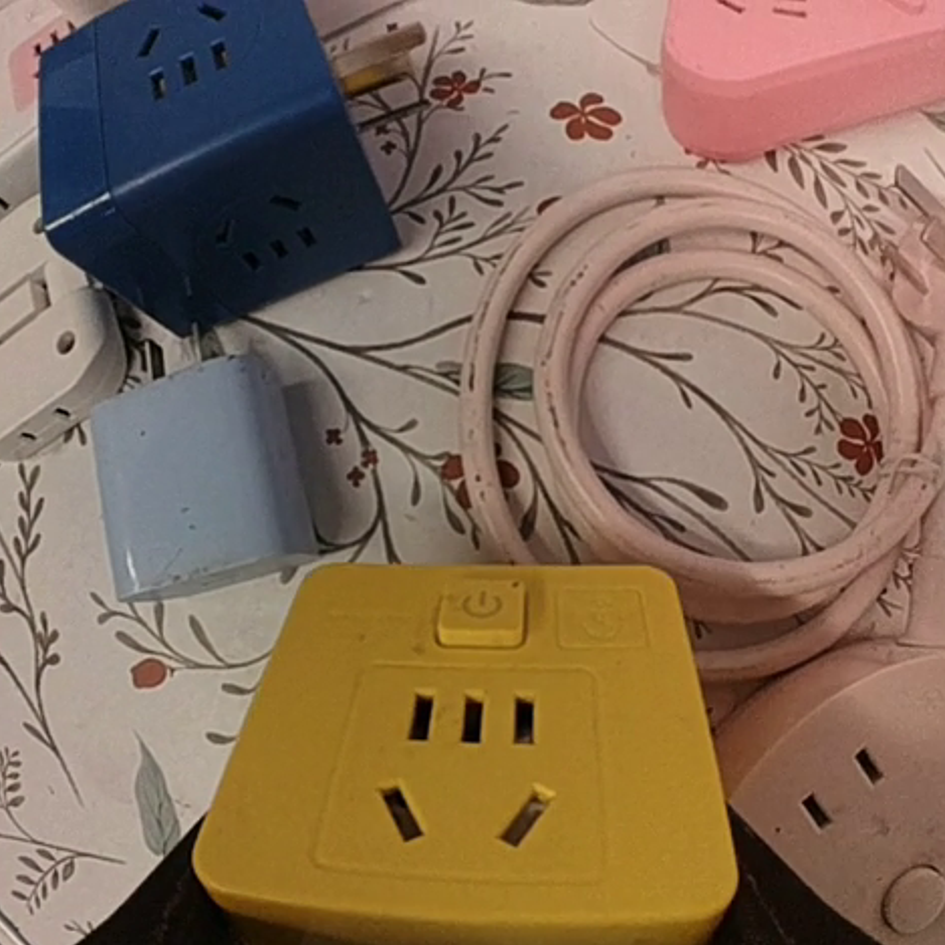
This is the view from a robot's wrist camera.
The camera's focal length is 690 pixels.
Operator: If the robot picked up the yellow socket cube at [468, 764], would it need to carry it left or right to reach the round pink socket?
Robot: right
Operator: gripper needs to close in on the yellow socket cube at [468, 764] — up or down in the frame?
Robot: up
